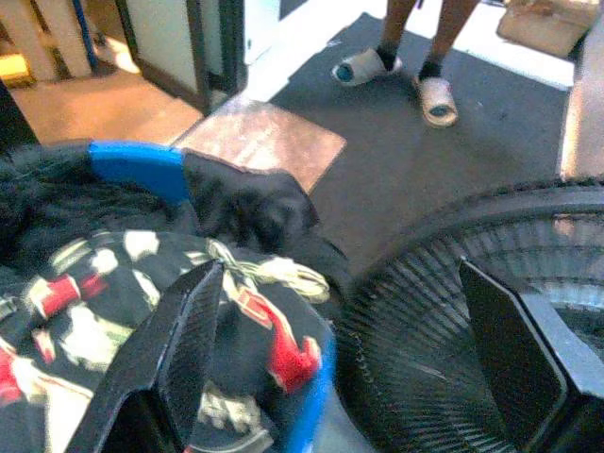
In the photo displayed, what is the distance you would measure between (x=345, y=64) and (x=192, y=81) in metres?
0.471

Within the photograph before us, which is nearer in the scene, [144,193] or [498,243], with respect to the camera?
[498,243]

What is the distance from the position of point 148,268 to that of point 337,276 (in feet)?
0.375

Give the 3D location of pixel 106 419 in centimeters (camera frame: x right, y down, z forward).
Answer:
(-3.1, 3.1, 6.1)

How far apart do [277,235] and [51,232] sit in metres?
0.175

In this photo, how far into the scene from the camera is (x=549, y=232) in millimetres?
204

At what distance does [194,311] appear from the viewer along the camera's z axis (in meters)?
0.087

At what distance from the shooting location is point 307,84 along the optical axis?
1159 mm

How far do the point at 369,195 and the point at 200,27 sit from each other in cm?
55.3

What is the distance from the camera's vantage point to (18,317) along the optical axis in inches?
8.04

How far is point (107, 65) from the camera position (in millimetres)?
1125

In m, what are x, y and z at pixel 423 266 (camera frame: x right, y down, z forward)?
(0.082, 0.027, 0.251)

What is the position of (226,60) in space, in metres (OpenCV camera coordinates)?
(-0.194, -0.441, 1.023)

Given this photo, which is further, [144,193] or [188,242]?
[144,193]

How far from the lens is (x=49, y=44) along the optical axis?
1041 millimetres

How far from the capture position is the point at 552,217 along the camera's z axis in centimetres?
19.8

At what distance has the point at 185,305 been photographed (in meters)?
0.084

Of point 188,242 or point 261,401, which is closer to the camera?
point 261,401

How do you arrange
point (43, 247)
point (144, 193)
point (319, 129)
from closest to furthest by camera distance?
1. point (43, 247)
2. point (144, 193)
3. point (319, 129)

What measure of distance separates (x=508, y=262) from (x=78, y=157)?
0.315 metres

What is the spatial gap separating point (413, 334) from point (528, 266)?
99 millimetres

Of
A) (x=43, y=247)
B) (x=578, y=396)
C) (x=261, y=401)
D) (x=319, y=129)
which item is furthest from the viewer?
(x=319, y=129)

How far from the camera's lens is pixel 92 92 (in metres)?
1.055
